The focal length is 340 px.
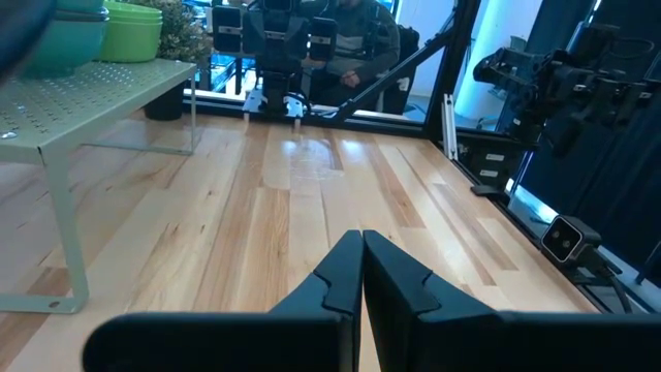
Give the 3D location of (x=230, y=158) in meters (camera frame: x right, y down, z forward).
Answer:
(-0.160, -0.049, 0.524)

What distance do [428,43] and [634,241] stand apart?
6.874 feet

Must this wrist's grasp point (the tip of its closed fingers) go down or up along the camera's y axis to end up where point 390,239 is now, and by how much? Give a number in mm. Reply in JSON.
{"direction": "down", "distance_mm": 40}

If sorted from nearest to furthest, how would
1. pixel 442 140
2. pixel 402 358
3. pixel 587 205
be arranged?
pixel 402 358, pixel 442 140, pixel 587 205

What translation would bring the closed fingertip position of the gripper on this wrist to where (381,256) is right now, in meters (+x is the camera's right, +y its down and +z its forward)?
(0.002, -0.002, -0.024)

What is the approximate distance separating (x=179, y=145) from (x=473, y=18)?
0.60 meters

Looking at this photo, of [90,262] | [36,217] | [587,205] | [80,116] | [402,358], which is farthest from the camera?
[587,205]

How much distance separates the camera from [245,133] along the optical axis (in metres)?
0.63

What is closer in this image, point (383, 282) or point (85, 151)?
point (383, 282)

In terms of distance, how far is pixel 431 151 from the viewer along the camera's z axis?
2.303ft

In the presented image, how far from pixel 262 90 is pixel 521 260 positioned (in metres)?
0.56

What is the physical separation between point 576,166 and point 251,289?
2.62m

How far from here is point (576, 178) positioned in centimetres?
225.4

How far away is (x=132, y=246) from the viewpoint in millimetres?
320

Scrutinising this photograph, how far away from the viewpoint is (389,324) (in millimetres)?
75

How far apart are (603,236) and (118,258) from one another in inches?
103.61

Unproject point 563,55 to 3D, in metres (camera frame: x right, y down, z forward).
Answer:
(0.476, -0.278, 0.684)

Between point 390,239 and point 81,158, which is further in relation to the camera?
point 81,158

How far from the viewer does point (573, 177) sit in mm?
2279

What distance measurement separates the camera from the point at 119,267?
0.965ft

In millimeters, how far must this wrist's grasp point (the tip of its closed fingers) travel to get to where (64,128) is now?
220

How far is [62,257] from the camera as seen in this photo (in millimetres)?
294

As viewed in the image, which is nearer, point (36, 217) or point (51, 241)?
point (51, 241)

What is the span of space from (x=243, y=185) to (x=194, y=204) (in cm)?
7.6

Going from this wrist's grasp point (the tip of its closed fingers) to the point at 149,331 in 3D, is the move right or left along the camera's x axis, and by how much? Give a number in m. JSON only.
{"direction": "left", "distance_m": 0.030}

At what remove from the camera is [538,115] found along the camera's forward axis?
76.8cm

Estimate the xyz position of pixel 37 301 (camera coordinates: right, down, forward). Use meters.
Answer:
(-0.224, 0.085, 0.251)
